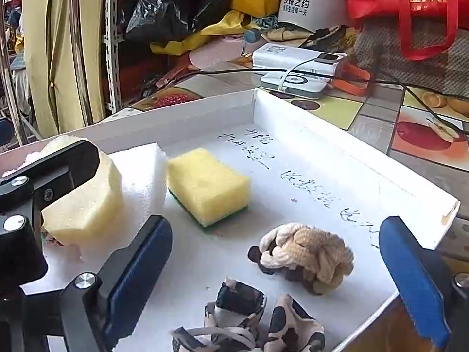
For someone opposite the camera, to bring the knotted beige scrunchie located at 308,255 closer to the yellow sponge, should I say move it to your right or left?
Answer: right
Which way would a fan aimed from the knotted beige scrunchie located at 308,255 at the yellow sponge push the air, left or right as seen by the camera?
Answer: left
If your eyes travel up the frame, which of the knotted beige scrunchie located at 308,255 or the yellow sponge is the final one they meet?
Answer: the yellow sponge
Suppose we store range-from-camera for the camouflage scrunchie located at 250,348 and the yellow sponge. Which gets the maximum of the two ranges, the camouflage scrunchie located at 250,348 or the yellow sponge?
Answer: the yellow sponge
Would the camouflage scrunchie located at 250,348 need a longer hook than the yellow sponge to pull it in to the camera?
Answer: no
